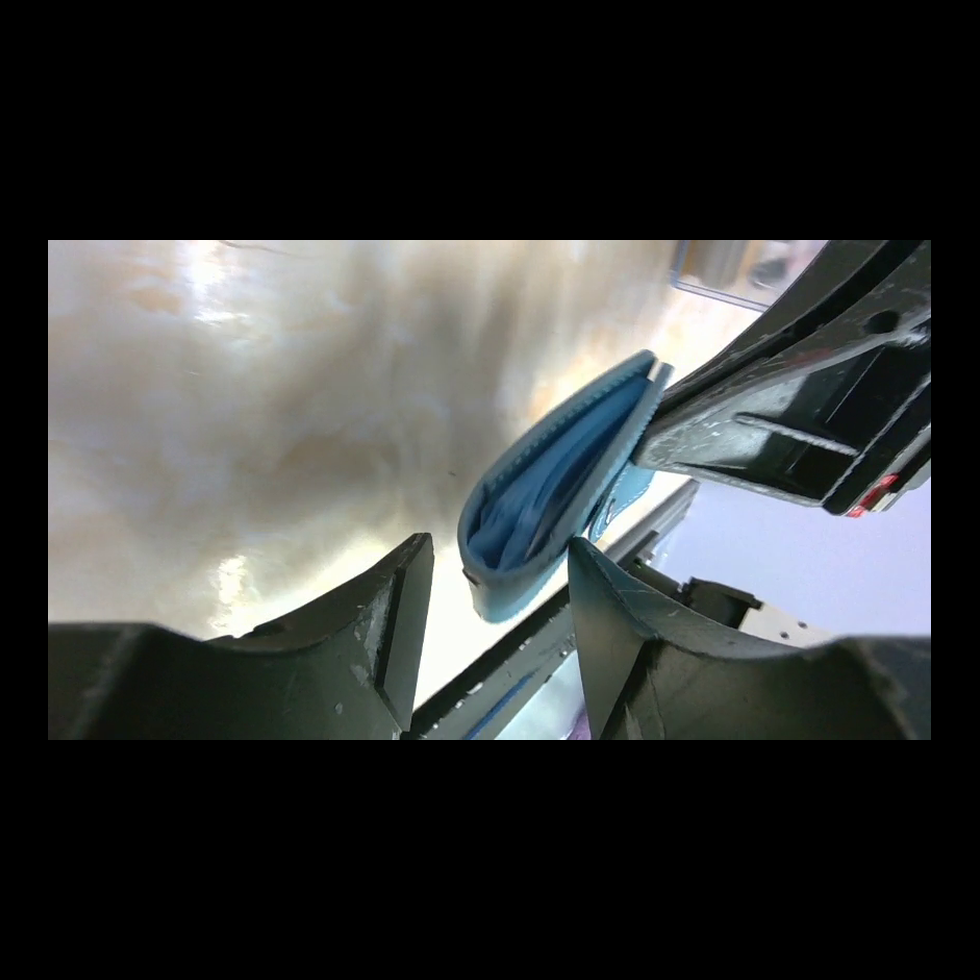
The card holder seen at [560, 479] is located 0.035 meters from the end effector's fingertips.
